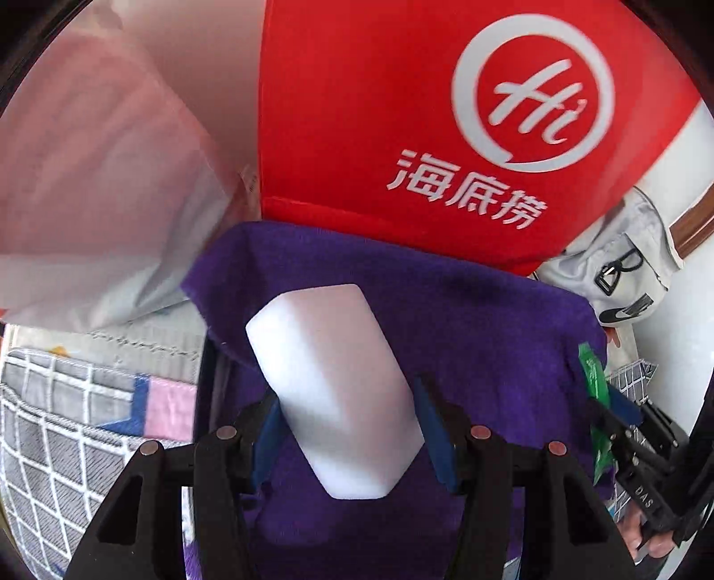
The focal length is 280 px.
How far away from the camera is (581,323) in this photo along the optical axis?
20.5 cm

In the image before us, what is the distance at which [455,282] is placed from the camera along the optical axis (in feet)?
0.591

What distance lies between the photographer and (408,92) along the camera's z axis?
7.9cm

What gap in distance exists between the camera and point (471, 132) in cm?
9.1

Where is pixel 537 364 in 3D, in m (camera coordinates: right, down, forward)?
(0.164, 0.048, 0.200)

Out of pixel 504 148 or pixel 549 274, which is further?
pixel 549 274

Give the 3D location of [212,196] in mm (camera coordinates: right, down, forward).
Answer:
(-79, -64, 130)

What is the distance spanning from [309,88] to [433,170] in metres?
0.068

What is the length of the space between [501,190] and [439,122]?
0.179 ft

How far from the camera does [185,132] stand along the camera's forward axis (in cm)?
9.0

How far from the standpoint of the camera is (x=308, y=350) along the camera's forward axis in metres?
0.098

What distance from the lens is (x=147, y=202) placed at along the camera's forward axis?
8.8 cm

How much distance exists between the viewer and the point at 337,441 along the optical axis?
94 millimetres

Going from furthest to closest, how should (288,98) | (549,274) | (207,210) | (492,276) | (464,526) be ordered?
(549,274) → (492,276) → (207,210) → (288,98) → (464,526)

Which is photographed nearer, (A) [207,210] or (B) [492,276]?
(A) [207,210]

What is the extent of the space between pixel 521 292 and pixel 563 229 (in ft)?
0.211

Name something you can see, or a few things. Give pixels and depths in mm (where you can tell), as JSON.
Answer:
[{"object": "red paper bag", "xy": [402, 112], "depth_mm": 88}, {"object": "purple towel", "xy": [469, 312], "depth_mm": 193}, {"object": "green sachet", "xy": [594, 379]}, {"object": "white foam block", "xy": [330, 384], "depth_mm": 97}, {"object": "white plastic bag", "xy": [89, 179]}]
